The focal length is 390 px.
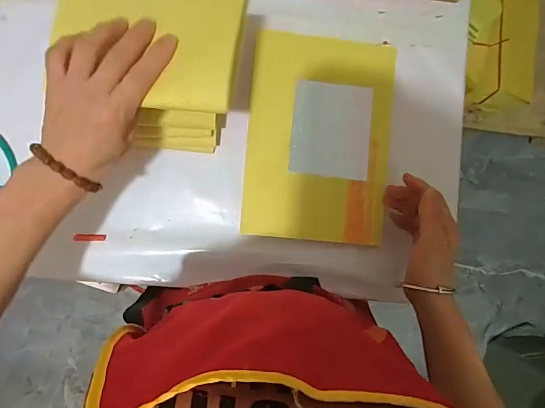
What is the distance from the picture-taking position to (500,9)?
108.4 centimetres

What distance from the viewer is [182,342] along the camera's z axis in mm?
228

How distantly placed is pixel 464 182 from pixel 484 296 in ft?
1.371

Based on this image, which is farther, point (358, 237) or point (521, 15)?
point (521, 15)

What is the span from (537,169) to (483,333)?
628 millimetres

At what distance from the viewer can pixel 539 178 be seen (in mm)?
1391

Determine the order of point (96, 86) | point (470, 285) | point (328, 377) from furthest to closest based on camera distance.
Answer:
point (470, 285) > point (96, 86) > point (328, 377)

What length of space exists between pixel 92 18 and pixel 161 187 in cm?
17.8

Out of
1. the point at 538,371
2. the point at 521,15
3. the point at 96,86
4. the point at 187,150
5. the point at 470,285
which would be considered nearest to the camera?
the point at 96,86

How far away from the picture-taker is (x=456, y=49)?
46.5 centimetres

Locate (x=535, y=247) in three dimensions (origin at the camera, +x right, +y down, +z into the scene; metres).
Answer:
(0.956, 0.158, 1.412)

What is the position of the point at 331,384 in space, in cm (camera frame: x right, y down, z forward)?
(3.0, 9.2, 19.7)

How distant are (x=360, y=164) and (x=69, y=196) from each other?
0.957ft

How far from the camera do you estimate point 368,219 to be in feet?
1.425

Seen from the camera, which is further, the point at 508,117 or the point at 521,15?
the point at 508,117

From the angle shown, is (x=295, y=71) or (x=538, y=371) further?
(x=538, y=371)

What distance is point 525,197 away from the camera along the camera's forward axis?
4.623 ft

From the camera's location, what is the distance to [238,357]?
0.669 feet

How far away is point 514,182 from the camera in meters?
1.411

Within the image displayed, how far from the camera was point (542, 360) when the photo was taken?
128.7cm

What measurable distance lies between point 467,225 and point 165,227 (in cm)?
134.4

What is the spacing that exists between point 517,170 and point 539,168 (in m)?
0.074

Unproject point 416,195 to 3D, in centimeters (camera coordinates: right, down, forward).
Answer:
(14.3, -0.8, 38.7)
